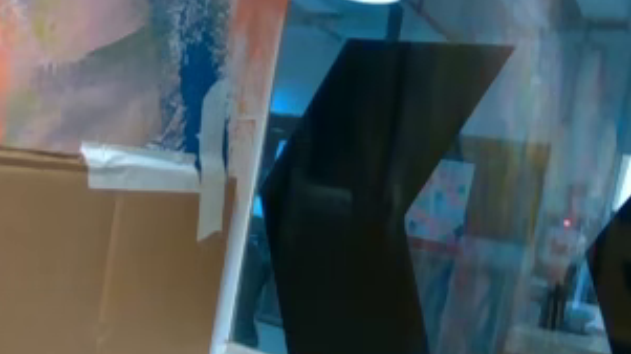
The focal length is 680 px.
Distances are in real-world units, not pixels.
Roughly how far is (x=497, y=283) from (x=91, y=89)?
491mm

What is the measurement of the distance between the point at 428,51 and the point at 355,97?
105mm

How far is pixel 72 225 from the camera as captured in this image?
25.40 inches

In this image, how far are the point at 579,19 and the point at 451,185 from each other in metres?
0.219

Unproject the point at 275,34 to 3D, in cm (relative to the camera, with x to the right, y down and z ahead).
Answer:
(-5.7, -19.1, 93.3)

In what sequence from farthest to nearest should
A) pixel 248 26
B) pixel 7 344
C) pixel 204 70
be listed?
pixel 248 26 > pixel 204 70 > pixel 7 344

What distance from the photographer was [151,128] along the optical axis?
29.21 inches

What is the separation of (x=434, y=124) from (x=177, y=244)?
13.25 inches

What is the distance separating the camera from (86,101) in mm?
655

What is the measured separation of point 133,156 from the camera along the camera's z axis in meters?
0.710

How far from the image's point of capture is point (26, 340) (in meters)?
0.610

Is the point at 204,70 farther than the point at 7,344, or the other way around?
the point at 204,70

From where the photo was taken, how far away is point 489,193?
0.802 meters

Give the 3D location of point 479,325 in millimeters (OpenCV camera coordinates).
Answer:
(183, 170, 792)

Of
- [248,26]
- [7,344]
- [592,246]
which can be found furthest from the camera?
[248,26]

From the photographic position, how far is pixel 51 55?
0.611m

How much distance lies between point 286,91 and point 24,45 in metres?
0.408

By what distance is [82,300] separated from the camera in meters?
0.671

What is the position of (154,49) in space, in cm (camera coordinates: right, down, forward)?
(-17.6, -13.8, 73.1)

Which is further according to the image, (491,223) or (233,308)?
(233,308)

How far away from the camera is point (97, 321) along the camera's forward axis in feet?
2.273

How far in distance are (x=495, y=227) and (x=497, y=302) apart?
0.085 m

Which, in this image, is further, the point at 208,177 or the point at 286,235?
the point at 286,235
